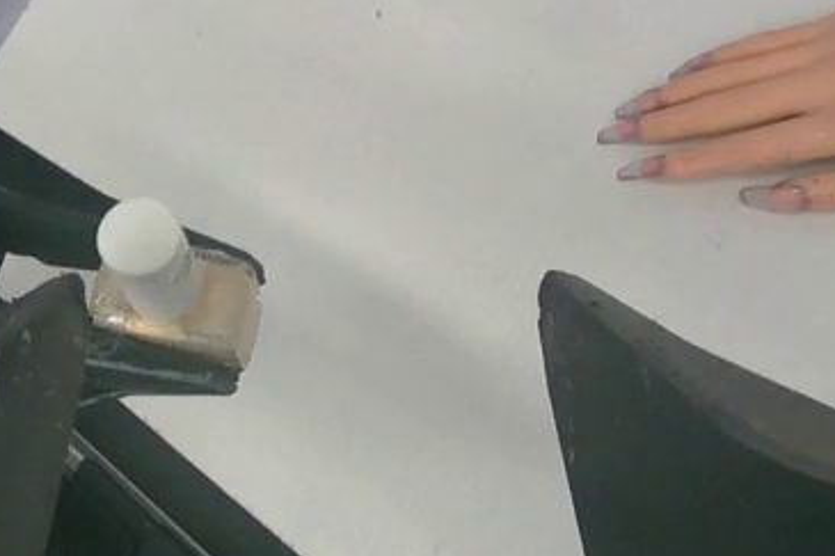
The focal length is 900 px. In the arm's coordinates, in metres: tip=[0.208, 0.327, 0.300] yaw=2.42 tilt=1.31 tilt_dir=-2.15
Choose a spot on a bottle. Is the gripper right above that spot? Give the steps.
Bottle: pixel (184, 298)
Where the gripper would land: (632, 454)
Gap right in the picture ~ -0.039 m
Gap up in the picture ~ 0.008 m
Picture right, in the arm's axes = (cos(yaw), sin(yaw)) = (cos(2.42), sin(2.42)) = (-0.751, 0.661)
Picture up, in the arm's axes = (-sin(yaw), cos(yaw)) = (-0.661, -0.751)
Move = gap right * picture right + gap up * picture up = -0.039 * (-0.751, 0.661) + 0.008 * (-0.661, -0.751) = (0.024, -0.032) m
Goal = tip + move = (0.208, 0.327) + (0.024, -0.032) = (0.232, 0.295) m
Length of the move = sqrt(0.024**2 + (-0.032)**2) = 0.040 m
Lined up (within 0.02 m)? 0.040 >= 0.02, so no
